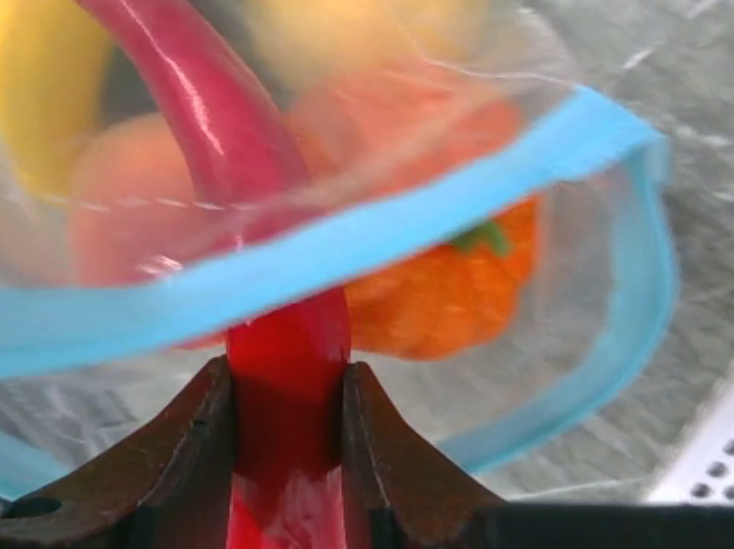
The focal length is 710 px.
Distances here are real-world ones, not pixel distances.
[request] How far do you reckon the spot at column 696, row 103 is from the spot at column 187, row 94?
[reply] Approximately 212 millimetres.
[request] How far do you reckon the spot at column 317, row 414 is from the spot at column 668, row 499?
[reply] Approximately 229 millimetres.
[request] How far do you reckon the spot at column 597, row 300 is from the spot at column 517, row 383?
[reply] Approximately 51 millimetres.
[request] Depth comparison between the spot at column 517, row 383 and the spot at column 317, row 414: which is farther?
[reply] The spot at column 517, row 383.
[request] The spot at column 696, row 103 closer than 200 millimetres to the lens?
[reply] No.
[request] depth of the spot at column 597, row 300
[reply] Approximately 297 millimetres.
